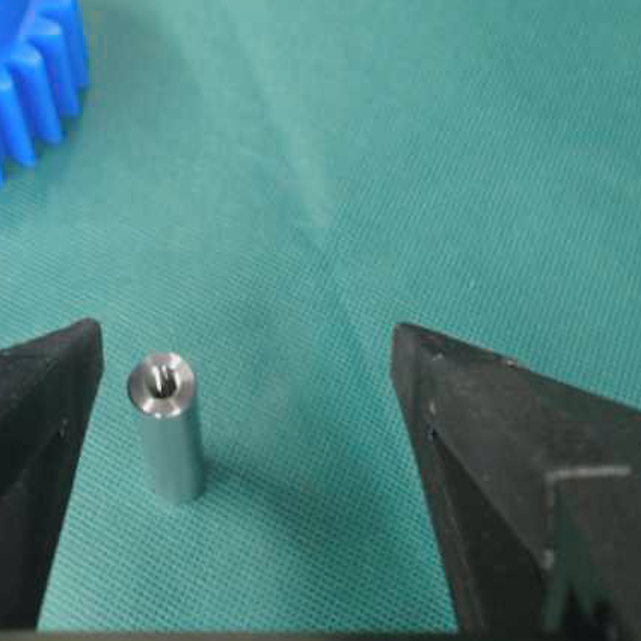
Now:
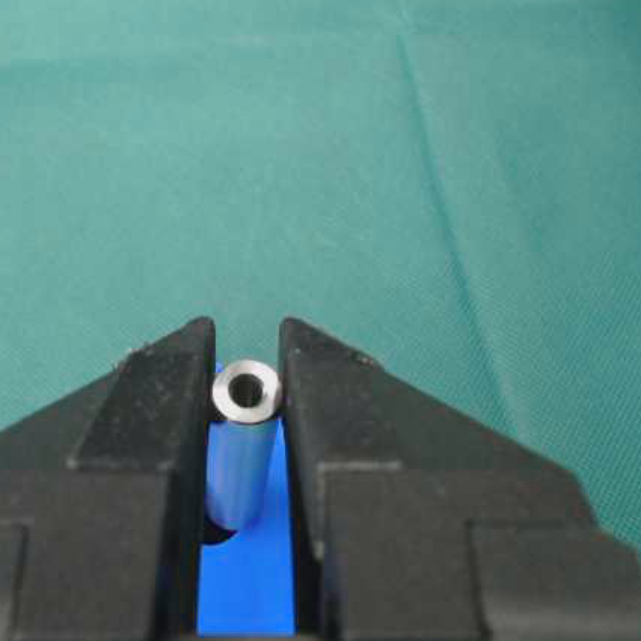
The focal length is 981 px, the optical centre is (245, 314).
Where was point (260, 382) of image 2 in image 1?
moved
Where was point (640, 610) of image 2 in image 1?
on the gripper
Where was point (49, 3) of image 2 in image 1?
out of view
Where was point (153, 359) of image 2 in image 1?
on the gripper
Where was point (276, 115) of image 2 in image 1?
out of view
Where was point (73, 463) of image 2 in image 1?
on the gripper
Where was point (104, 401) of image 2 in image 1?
on the gripper
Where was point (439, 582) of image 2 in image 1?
on the gripper
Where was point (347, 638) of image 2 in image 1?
on the gripper
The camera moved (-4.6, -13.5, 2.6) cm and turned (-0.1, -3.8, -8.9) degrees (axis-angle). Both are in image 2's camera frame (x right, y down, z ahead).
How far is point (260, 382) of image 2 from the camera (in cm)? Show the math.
In image 1: it moved, so can't triangulate
Depth by eye: about 14.0 cm
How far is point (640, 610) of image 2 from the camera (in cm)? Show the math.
In image 1: it moves with the camera, so can't triangulate
Depth by eye: about 7.8 cm
